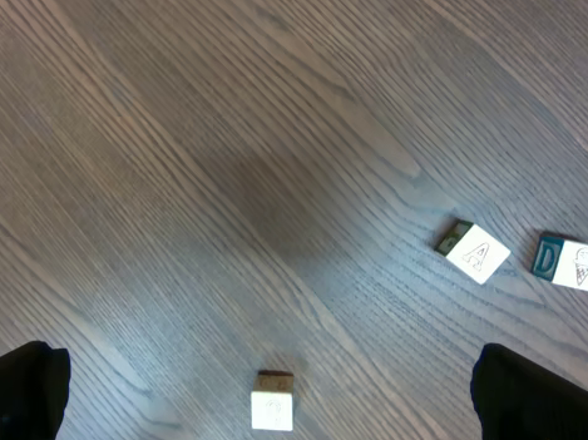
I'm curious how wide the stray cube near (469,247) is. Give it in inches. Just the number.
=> 1.5
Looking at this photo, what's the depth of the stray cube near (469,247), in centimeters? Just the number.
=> 27.1
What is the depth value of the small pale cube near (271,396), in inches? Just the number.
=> 11.9
